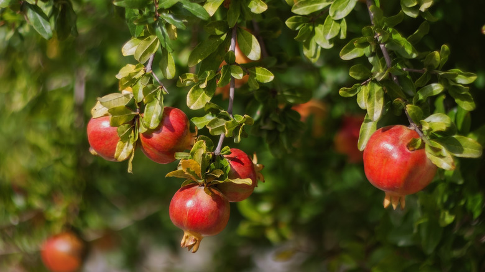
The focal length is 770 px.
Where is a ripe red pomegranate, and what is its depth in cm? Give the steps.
Pixel: (397, 164)
Endpoints: (382, 128), (403, 207)
Span in pixels = √((403 - 382)² + (207 - 128)²) = 82 px
True span ≈ 9.1 cm
Depth = focal length · true span / span in pixels = 770 · 9.1 / 82 = 85.5 cm
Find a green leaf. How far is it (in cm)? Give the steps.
Pixel: (461, 146)
Endpoints: (433, 139), (481, 151)
Span in pixels = √((481 - 433)² + (151 - 139)²) = 49 px
True span ≈ 5.4 cm
Depth = focal length · true span / span in pixels = 770 · 5.4 / 49 = 84.9 cm
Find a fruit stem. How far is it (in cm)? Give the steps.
Pixel: (230, 92)
Endpoints: (220, 154), (236, 25)
Span in pixels = √((236 - 220)² + (154 - 25)²) = 130 px
True span ≈ 14.8 cm
Depth = focal length · true span / span in pixels = 770 · 14.8 / 130 = 87.7 cm
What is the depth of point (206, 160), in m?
0.839
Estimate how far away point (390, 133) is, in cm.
85.7
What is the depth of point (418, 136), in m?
0.855
